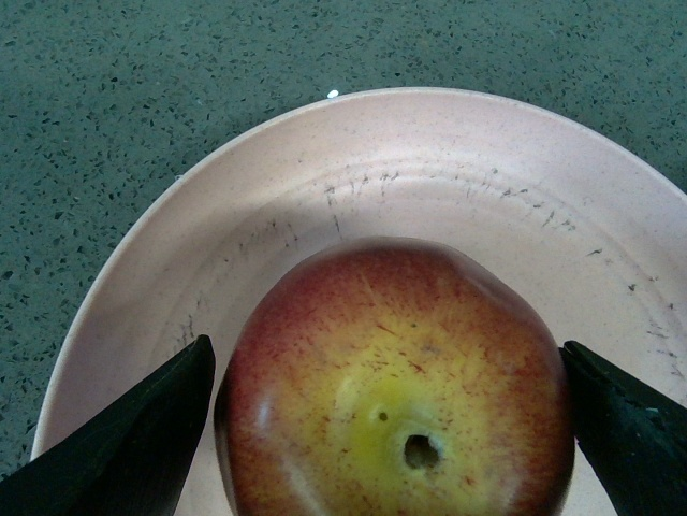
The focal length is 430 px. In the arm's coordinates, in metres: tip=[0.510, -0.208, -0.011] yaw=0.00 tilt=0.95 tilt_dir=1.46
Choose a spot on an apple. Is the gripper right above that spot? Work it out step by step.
Apple: at (394, 382)
Going straight down, the gripper lands at: (380, 354)
Error right in the picture ~ -0.005 m (measured parallel to the ground, though from here the point appears right of the landing spot)
Error up in the picture ~ -0.011 m
Picture right, in the arm's axes = (cos(yaw), sin(yaw)) = (cos(0.00), sin(0.00)) = (1.000, 0.000)
Picture up, in the arm's axes = (-sin(yaw), cos(yaw)) = (0.000, 1.000)
Move = error right * picture right + error up * picture up = -0.005 * (1.000, 0.000) + (-0.011) * (0.000, 1.000) = (-0.005, -0.011) m
New position = tip + move = (0.510, -0.208) + (-0.005, -0.011) = (0.505, -0.219) m
Distance to move = sqrt((-0.005)**2 + (-0.011)**2) = 0.012 m
Lined up (within 0.02 m)? 0.012 < 0.02, so yes
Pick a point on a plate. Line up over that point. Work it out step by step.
Plate: at (490, 176)
Going straight down, the gripper lands at: (380, 354)
Error right in the picture ~ 0.051 m
Error up in the picture ~ 0.075 m
Picture right, in the arm's axes = (cos(yaw), sin(yaw)) = (cos(0.00), sin(0.00)) = (1.000, 0.000)
Picture up, in the arm's axes = (-sin(yaw), cos(yaw)) = (0.000, 1.000)
Move = error right * picture right + error up * picture up = 0.051 * (1.000, 0.000) + 0.075 * (0.000, 1.000) = (0.051, 0.075) m
New position = tip + move = (0.510, -0.208) + (0.051, 0.075) = (0.561, -0.133) m
Distance to move = sqrt(0.051**2 + 0.075**2) = 0.091 m
Lined up to begin with (within 0.02 m)? 0.091 >= 0.02, so no
